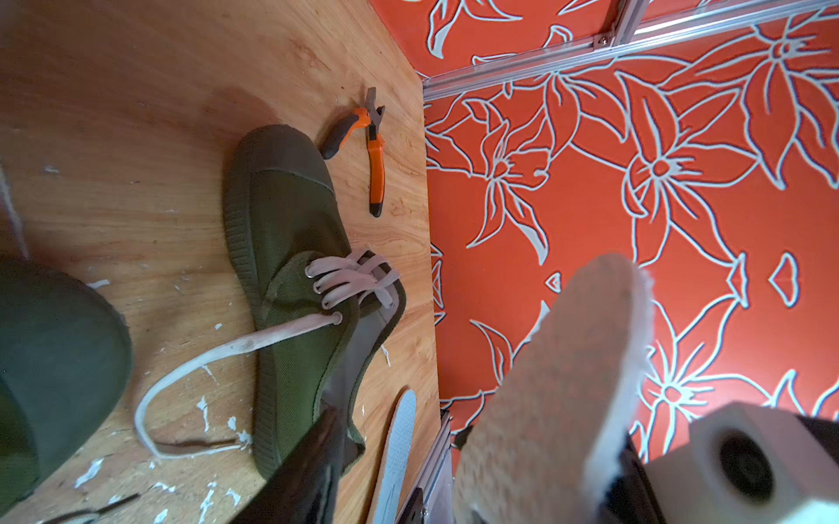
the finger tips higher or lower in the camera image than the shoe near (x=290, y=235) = lower
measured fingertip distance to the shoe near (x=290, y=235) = 156 millimeters
